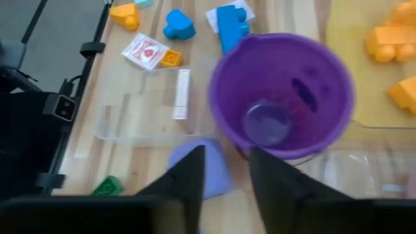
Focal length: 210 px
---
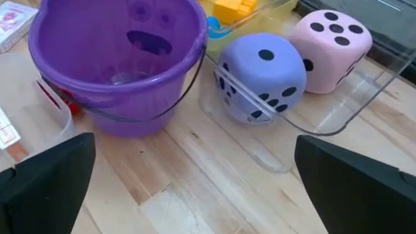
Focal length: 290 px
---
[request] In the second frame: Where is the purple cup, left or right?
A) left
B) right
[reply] A
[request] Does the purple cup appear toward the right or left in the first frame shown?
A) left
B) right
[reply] B
